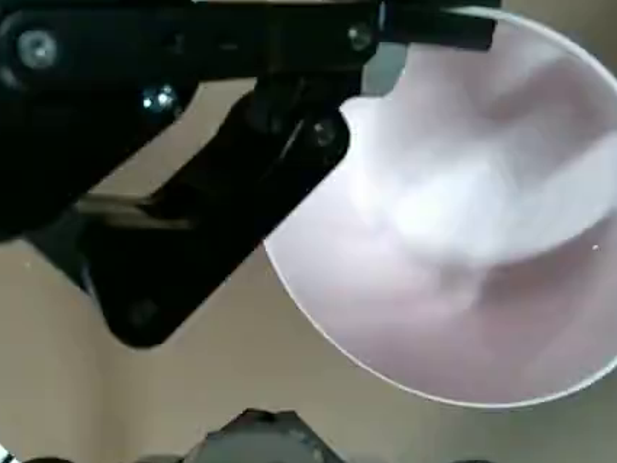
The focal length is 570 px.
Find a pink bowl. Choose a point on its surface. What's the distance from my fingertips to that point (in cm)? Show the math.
Where the fingertips would meet: at (273, 430), depth ≈ 15.6 cm
Pink bowl: at (485, 250), depth ≈ 21.4 cm
Ahead = object depth - fingertip depth = 21.4 - 15.6 = 5.8 cm
Right of the fingertips ≈ 7.8 cm
Down from the fingertips ≈ -5.0 cm
Distance = sqrt(ahead^2 + right^2 + down^2) = sqrt(5.8^2 + 7.8^2 + (-5.0)^2) = 10.9 cm
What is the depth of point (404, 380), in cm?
18.7
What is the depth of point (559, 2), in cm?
31.9
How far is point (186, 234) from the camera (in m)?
0.106
